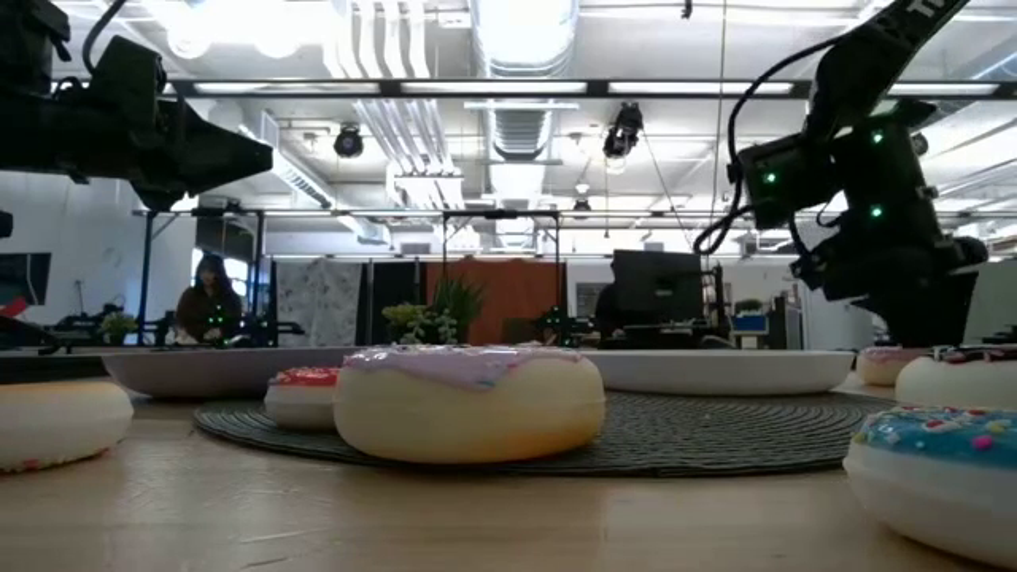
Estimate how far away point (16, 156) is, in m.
0.377
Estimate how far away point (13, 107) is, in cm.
37.0
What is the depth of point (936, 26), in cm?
43.2
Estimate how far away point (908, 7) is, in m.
0.428
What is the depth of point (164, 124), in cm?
39.6
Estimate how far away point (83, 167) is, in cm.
39.8
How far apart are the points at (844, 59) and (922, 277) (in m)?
0.191
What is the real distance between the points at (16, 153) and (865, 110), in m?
0.669
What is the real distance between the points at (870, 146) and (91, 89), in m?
0.614
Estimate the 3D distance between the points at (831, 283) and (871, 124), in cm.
14.2
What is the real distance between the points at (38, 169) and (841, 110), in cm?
63.1
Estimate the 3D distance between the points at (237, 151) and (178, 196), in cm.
11.9
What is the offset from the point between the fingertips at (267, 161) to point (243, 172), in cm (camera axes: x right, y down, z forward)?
-2.0, 1.1, -0.2
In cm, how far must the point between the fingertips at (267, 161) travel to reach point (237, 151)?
3.1
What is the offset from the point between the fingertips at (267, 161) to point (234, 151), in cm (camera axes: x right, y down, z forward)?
-1.4, -0.1, -3.0
